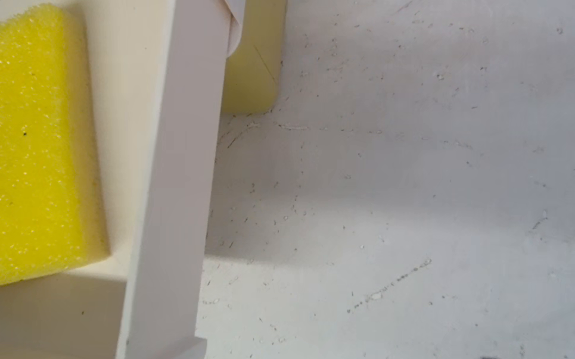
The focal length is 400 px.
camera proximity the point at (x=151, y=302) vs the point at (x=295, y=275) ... the point at (x=151, y=302)
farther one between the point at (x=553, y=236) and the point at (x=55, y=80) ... the point at (x=553, y=236)
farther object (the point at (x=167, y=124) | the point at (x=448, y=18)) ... the point at (x=448, y=18)
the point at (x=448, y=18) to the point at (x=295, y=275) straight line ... 18 centimetres
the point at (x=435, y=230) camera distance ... 23 centimetres
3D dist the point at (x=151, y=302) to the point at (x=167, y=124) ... 6 centimetres
